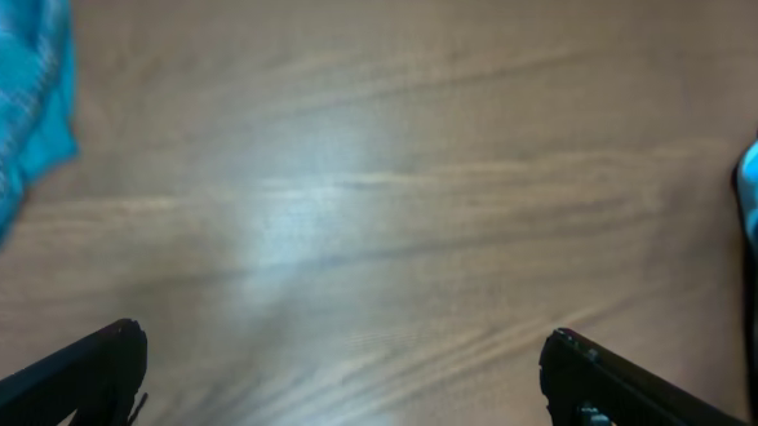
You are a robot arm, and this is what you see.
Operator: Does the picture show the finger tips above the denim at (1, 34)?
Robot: No.
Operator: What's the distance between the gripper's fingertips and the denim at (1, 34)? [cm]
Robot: 33.1 cm.
